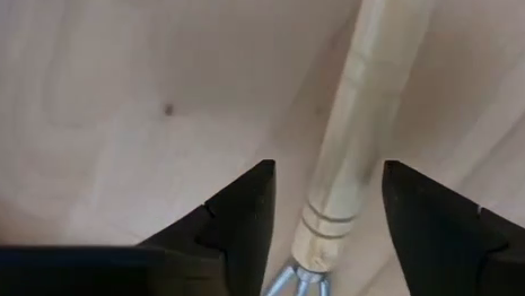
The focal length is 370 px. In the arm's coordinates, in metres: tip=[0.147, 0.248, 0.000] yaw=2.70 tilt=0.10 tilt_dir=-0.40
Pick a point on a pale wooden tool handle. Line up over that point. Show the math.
Pale wooden tool handle: at (397, 5)
Where the gripper would land: (328, 165)
Error right in the picture: about 0.018 m
Error up in the picture: about 0.049 m
Picture right, in the arm's axes = (cos(yaw), sin(yaw)) = (cos(2.70), sin(2.70)) = (-0.904, 0.427)
Picture up, in the arm's axes = (-sin(yaw), cos(yaw)) = (-0.427, -0.904)
Move = error right * picture right + error up * picture up = 0.018 * (-0.904, 0.427) + 0.049 * (-0.427, -0.904) = (-0.037, -0.037) m
New position = tip + move = (0.147, 0.248) + (-0.037, -0.037) = (0.110, 0.211) m
Length of the move = sqrt((-0.037)^2 + (-0.037)^2) = 0.052 m
Lined up before moving (within 0.02 m)? 0.052 >= 0.02, so no
